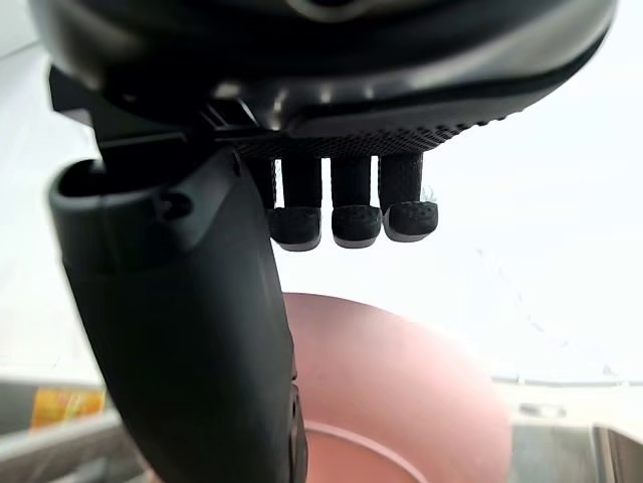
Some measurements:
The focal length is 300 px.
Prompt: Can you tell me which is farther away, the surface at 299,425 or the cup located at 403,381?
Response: the cup located at 403,381

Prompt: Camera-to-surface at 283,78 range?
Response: 4.5 centimeters

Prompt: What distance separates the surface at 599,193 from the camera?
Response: 37.4 centimeters

